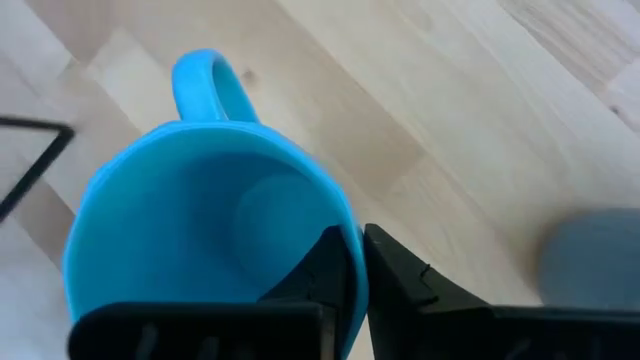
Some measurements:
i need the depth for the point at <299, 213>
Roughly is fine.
14cm
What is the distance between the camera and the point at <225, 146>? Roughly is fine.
11cm
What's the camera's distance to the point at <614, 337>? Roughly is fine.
4cm
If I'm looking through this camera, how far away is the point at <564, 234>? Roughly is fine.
20cm
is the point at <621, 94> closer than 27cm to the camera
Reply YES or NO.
YES
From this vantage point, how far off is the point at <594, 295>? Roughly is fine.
19cm
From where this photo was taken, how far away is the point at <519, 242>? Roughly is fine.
21cm
